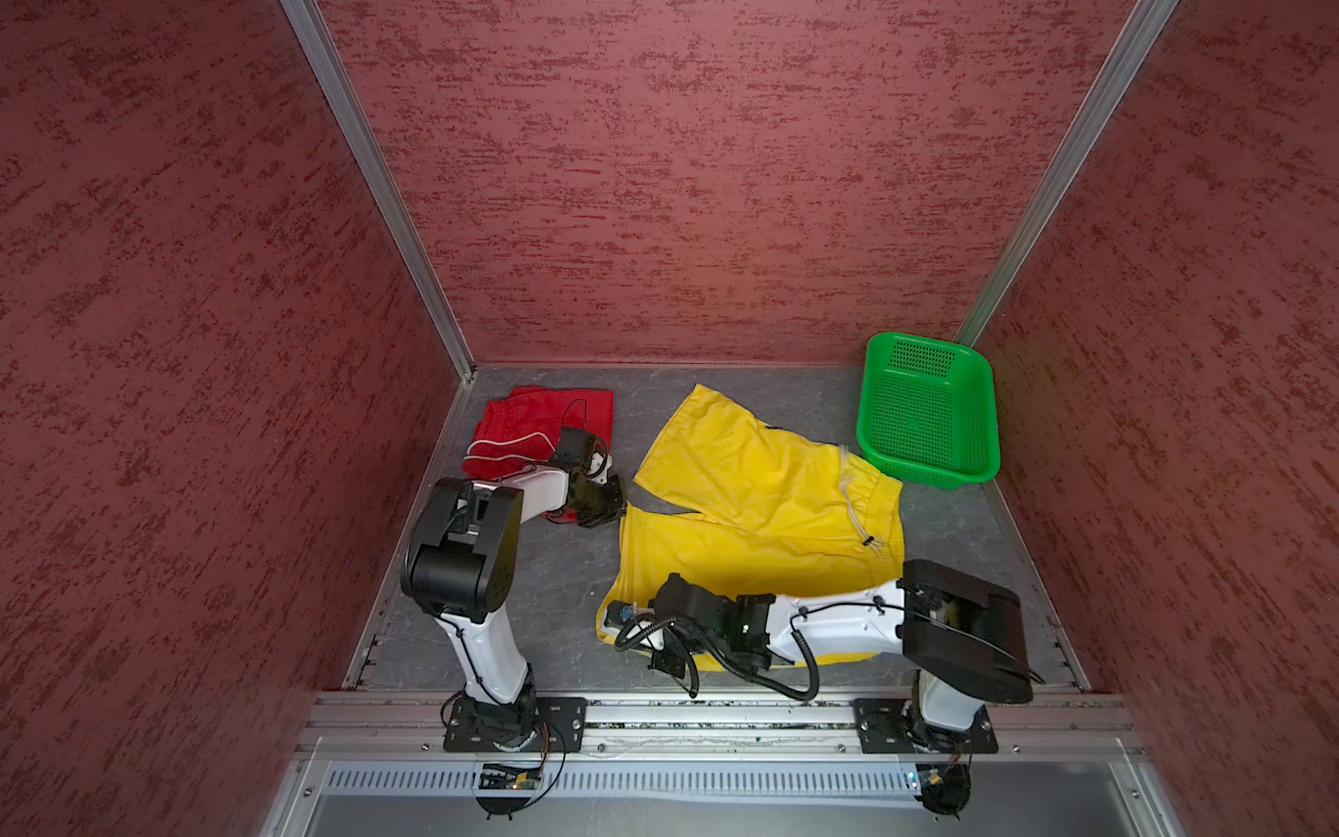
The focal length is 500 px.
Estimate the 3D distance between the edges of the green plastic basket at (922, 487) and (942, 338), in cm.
39.9
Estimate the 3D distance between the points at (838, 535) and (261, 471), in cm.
90.9
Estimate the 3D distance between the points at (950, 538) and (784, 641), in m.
0.556
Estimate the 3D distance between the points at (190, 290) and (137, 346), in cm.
9.2
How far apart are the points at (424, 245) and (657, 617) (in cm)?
86.5
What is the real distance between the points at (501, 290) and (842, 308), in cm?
75.7
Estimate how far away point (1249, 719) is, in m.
0.604
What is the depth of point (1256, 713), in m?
0.596
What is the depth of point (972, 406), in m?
1.112
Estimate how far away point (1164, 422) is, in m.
0.713
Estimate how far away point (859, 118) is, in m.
0.832
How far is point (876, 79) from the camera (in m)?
0.787
